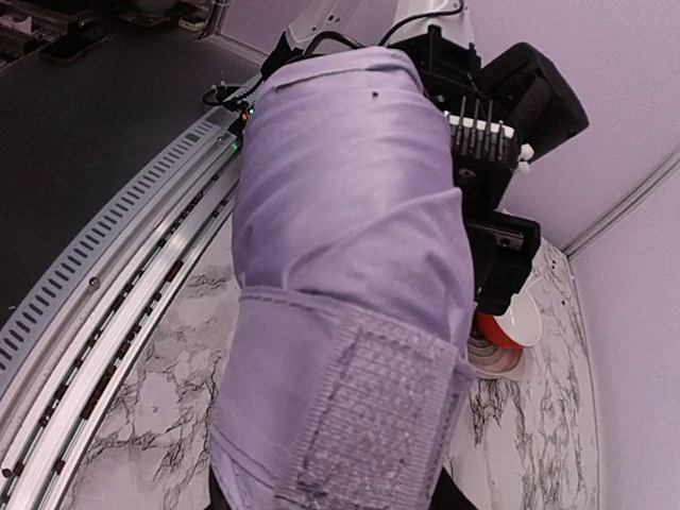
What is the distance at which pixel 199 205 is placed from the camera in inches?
16.10

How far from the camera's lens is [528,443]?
41.4 cm

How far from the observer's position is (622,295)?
59.7 centimetres

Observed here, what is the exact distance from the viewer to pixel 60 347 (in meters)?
0.254

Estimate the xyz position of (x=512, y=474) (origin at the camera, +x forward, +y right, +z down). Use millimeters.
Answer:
(374, 235, 287)

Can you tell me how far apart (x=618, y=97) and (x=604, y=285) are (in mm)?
414

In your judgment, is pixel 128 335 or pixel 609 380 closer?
pixel 128 335

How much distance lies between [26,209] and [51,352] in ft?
0.541

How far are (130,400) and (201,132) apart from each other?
1.201ft

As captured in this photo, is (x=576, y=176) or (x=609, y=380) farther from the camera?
(x=576, y=176)

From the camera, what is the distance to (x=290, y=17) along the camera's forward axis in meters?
0.628

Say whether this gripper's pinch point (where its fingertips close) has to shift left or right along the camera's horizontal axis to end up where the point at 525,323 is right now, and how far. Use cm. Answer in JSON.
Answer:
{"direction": "right", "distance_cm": 26.9}

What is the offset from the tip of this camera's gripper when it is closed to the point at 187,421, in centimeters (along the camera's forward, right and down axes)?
(18.0, -12.4, 9.2)

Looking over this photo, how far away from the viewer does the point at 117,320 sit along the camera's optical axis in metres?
0.295

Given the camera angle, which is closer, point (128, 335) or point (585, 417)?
point (128, 335)

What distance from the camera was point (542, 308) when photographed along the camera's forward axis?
609mm

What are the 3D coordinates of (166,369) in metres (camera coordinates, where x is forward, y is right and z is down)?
(0.291, -0.146, 0.103)

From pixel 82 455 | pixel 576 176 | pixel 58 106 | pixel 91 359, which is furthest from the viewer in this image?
pixel 576 176

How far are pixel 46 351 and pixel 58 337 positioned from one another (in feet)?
0.059

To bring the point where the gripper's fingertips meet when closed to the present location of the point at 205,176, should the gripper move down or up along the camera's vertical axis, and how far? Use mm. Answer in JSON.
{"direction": "up", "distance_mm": 148}

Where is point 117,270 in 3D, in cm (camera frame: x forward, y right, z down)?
(32.0, -21.1, 1.7)

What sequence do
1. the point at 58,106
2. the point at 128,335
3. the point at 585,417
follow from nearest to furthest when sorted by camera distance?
the point at 128,335 < the point at 58,106 < the point at 585,417

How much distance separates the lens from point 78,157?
36.2 centimetres

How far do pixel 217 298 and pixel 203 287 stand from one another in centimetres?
1.8

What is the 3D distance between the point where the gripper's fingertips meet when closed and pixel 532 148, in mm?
191

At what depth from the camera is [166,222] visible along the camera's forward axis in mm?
376

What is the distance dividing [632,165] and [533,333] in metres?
0.585
